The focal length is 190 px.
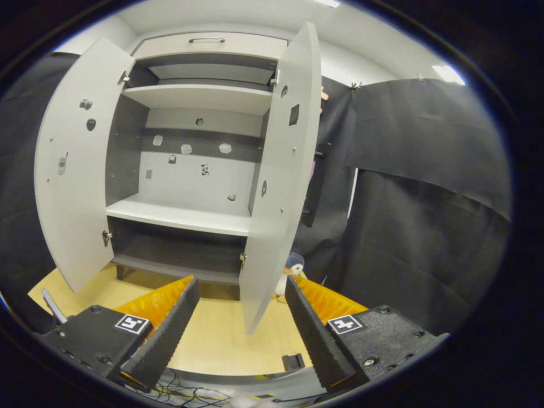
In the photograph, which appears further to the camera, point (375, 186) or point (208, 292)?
point (375, 186)

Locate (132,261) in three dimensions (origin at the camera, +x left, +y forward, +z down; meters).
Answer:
(0.494, 0.485, 0.240)

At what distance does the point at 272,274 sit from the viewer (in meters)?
0.28

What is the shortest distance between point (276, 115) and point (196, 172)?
448 mm

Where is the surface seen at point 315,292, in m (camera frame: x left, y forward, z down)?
(-0.035, 0.116, 0.071)

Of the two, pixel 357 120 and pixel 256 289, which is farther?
pixel 357 120

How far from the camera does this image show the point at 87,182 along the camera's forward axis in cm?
27.9

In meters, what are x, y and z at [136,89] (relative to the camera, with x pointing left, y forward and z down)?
(0.378, 0.322, -0.407)

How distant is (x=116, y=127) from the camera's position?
35.6 cm

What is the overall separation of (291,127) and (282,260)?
23.8cm

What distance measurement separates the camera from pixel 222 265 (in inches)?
25.43

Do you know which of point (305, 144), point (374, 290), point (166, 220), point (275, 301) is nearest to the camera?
point (305, 144)

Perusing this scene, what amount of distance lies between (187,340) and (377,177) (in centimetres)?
119.3

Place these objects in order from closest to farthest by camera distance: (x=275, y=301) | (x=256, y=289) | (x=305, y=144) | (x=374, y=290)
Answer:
(x=305, y=144) < (x=256, y=289) < (x=275, y=301) < (x=374, y=290)

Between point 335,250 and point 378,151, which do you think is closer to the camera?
point 378,151

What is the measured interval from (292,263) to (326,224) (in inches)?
25.17

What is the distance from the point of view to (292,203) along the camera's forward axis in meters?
0.24

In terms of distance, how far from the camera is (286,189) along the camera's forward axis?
27.3cm

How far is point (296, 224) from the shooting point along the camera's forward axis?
250 mm

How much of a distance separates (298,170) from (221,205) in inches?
22.25

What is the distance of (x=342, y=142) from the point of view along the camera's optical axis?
1067 mm

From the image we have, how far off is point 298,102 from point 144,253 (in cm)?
73.7

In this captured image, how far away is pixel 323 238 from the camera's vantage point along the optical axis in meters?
1.21
